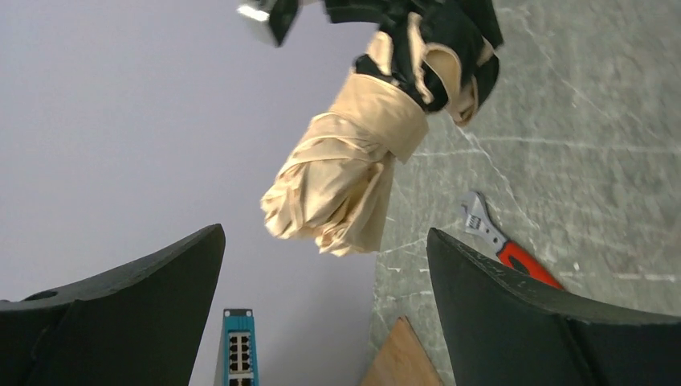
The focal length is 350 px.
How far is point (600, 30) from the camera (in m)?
0.43
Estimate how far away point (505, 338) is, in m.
0.08
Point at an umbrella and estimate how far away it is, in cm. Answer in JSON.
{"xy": [324, 200], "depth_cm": 18.1}
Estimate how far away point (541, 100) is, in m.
0.48
